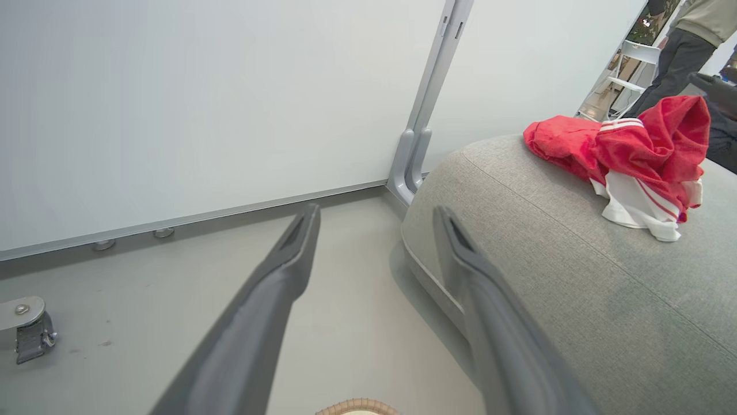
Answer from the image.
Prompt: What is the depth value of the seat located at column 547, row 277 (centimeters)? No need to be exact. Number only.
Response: 35

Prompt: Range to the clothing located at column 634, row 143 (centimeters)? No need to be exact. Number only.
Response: 32

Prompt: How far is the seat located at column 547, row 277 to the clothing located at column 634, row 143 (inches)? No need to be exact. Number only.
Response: 7

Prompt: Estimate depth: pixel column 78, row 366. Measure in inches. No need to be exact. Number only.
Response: 15

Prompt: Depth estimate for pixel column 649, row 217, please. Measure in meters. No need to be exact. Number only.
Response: 0.33

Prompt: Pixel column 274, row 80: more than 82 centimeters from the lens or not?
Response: no

